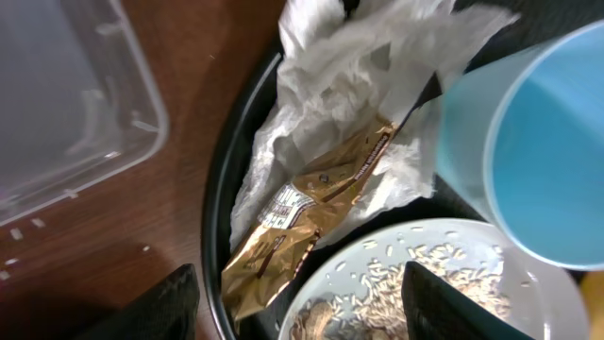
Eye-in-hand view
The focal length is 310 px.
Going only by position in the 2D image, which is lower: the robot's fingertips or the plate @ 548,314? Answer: the plate @ 548,314
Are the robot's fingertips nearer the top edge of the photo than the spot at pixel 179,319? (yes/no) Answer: yes
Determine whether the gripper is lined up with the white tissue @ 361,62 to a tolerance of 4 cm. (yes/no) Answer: no
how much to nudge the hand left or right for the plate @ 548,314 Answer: right: 15.7 cm
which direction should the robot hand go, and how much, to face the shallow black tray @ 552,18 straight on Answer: right: 13.5 cm; up: 7.4 cm
